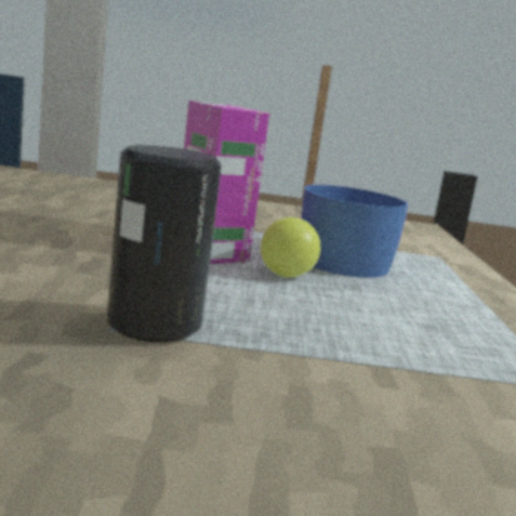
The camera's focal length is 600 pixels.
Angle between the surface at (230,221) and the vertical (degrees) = 0
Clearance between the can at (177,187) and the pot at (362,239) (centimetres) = 19
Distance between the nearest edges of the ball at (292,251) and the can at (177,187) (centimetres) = 12
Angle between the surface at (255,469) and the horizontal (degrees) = 0
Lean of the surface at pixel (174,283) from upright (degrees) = 0
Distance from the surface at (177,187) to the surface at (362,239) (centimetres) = 27
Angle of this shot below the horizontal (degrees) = 16
